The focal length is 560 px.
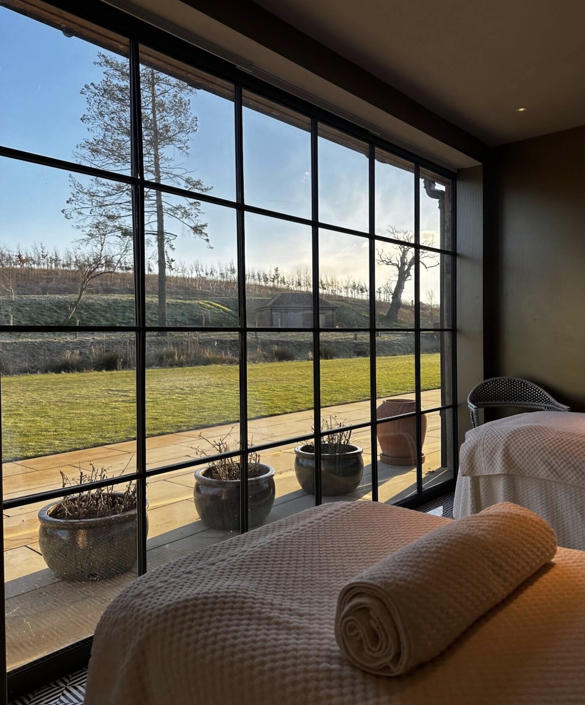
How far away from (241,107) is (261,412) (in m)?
1.37

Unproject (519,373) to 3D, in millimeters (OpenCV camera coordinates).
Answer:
(1642, 152, 4039)

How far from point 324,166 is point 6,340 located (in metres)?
1.83

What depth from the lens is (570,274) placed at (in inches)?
149

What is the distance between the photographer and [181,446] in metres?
2.24

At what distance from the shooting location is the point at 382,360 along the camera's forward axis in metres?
3.37

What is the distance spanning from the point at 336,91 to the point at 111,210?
4.45ft

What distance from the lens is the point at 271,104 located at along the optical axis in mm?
2646

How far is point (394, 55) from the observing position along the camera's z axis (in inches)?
106

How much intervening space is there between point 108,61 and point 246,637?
1.95 metres

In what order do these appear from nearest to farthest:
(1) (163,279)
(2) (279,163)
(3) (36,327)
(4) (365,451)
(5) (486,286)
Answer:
(3) (36,327) → (1) (163,279) → (2) (279,163) → (4) (365,451) → (5) (486,286)

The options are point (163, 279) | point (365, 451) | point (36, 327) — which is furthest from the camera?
point (365, 451)

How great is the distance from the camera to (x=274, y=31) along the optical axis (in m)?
2.33

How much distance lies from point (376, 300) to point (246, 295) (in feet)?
3.58

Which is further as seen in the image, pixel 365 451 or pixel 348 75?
pixel 365 451

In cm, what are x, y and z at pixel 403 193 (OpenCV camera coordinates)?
(71, -101, 355)

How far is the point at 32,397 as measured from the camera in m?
1.82

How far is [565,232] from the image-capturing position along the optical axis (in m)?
3.79

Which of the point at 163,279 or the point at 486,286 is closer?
the point at 163,279

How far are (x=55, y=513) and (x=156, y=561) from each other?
475 mm

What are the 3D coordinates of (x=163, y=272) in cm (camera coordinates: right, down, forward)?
(-50, -31, 217)

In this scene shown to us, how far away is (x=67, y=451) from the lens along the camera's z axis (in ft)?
6.22

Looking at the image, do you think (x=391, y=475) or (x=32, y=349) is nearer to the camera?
(x=32, y=349)
